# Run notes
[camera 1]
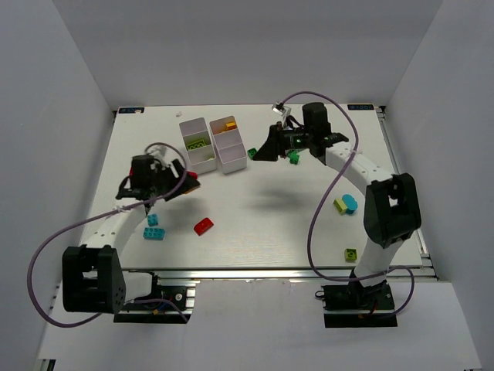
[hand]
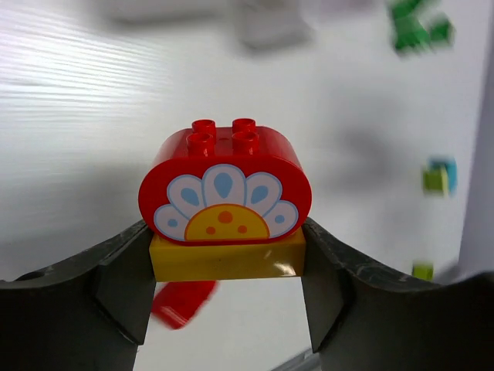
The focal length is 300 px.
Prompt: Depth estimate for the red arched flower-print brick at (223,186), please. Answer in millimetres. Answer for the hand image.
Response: It's about 106 mm away.

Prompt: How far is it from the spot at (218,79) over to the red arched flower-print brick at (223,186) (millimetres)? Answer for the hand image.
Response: Straight line: 174 mm.

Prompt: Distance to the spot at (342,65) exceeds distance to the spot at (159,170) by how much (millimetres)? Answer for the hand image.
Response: My estimate is 244 mm.

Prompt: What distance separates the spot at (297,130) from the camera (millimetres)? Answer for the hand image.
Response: The depth is 319 mm.

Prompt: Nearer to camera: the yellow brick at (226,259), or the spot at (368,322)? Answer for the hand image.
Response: The spot at (368,322) sits closer.

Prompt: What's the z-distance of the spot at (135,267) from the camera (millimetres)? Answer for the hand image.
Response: Its depth is about 106 mm.

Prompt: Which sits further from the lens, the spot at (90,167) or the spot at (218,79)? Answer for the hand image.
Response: It would be the spot at (218,79).

